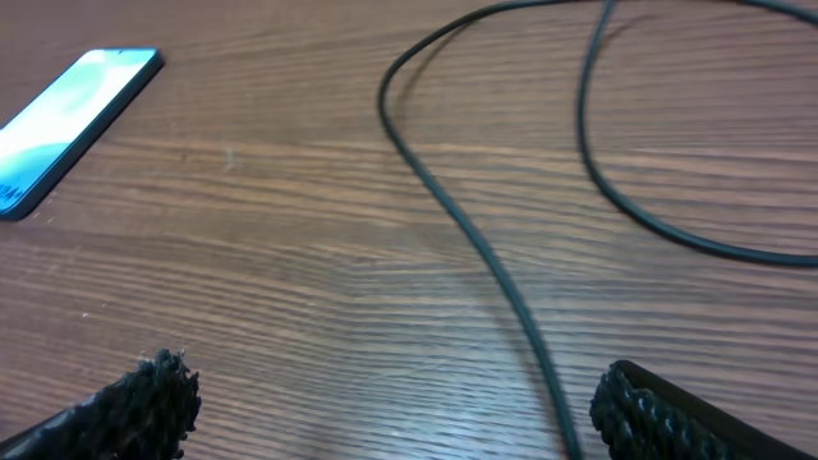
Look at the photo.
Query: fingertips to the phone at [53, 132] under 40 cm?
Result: Yes
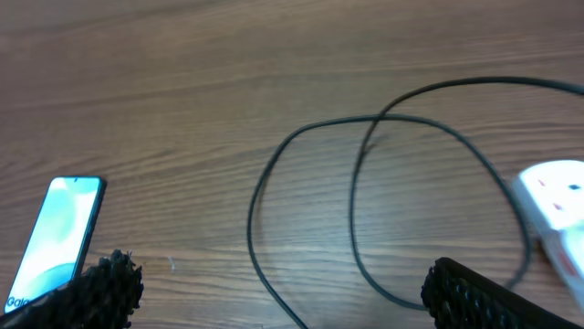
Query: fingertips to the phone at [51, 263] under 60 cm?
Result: Yes
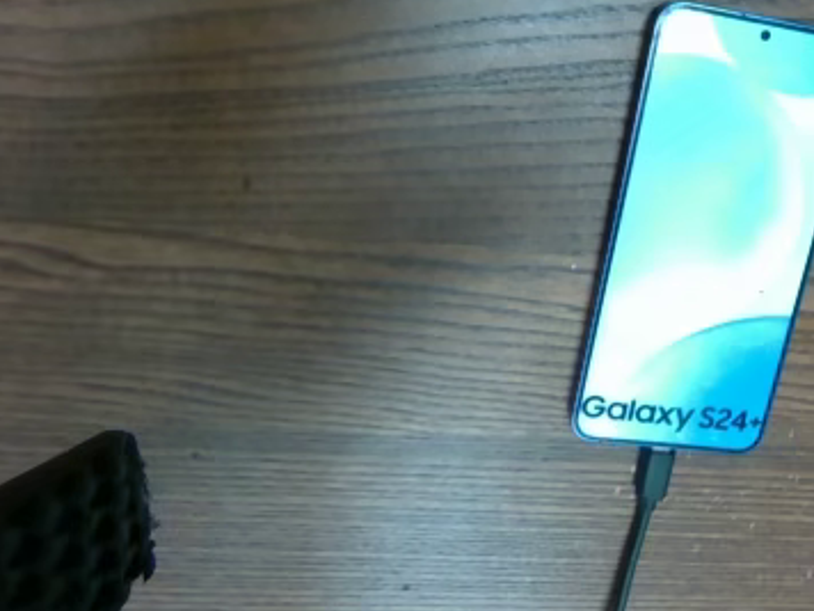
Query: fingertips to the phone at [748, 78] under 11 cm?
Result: No
